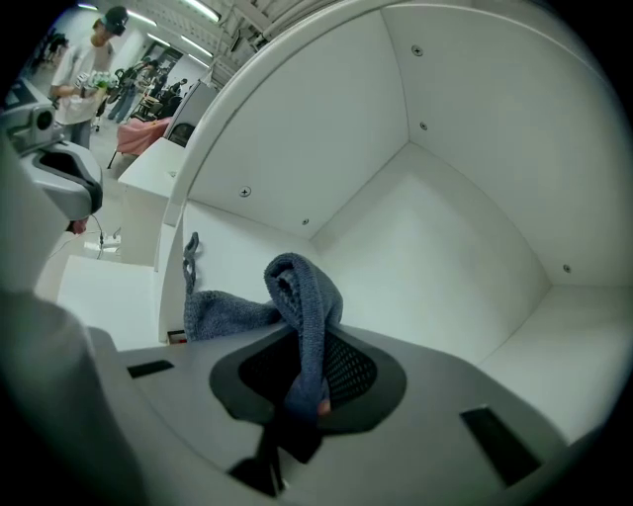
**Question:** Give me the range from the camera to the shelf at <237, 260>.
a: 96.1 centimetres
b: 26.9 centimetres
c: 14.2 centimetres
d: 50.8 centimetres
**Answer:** c

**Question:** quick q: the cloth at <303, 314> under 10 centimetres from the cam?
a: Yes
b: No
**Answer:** a

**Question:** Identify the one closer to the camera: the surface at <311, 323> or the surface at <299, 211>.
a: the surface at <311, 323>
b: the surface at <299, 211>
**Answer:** a

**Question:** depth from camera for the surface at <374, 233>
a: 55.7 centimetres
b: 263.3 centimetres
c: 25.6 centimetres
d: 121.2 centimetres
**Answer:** c

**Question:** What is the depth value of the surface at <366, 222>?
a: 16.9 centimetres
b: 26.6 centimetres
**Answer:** b

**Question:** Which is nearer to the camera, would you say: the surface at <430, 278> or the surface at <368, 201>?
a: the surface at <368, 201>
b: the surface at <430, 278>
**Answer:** b

